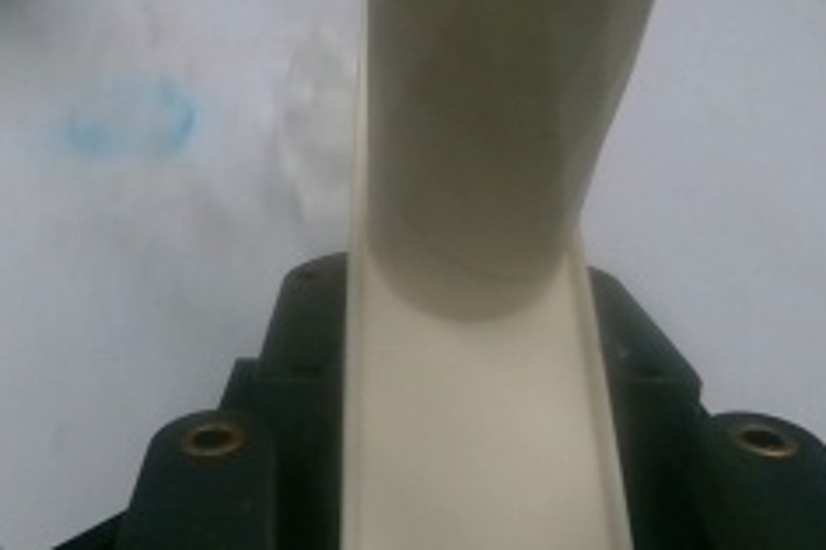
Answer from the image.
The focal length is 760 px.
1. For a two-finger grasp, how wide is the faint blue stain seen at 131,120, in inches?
Approximately 2.0 inches.
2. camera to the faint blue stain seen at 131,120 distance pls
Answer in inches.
Roughly 12.3 inches.
